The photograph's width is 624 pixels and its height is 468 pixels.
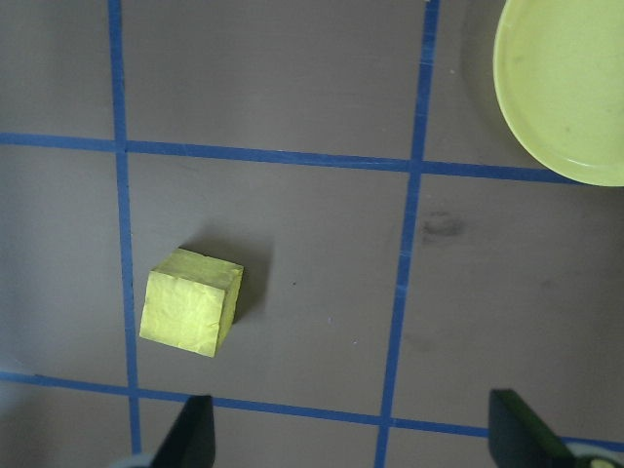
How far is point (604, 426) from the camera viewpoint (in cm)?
40.5

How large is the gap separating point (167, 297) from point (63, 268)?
0.438 feet

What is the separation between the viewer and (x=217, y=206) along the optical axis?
1.266 ft

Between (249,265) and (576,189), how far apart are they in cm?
27.5

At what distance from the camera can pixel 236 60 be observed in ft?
1.159

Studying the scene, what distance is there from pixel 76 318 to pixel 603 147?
477 millimetres

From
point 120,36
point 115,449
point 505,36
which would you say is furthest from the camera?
point 115,449

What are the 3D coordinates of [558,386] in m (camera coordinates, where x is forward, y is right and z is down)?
(0.399, 0.215, 0.136)

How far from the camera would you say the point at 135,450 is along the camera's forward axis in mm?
465

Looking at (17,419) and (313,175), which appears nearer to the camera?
(313,175)

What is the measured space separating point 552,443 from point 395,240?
0.271 metres

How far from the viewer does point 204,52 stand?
35.4 cm

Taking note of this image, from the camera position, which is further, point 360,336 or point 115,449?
point 115,449

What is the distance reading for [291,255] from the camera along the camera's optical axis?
1.284 feet

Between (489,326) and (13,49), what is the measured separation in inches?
18.20

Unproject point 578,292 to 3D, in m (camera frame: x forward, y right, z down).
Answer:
(0.375, 0.219, 0.049)

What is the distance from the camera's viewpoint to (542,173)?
1.158 ft

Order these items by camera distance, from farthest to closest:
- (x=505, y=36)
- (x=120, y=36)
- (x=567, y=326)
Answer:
(x=567, y=326)
(x=120, y=36)
(x=505, y=36)

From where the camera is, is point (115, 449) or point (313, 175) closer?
point (313, 175)

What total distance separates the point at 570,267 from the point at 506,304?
59 mm

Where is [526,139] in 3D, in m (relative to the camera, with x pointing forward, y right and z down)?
(0.336, 0.157, -0.070)

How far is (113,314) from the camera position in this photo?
424 millimetres

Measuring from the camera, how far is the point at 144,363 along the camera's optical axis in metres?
0.435
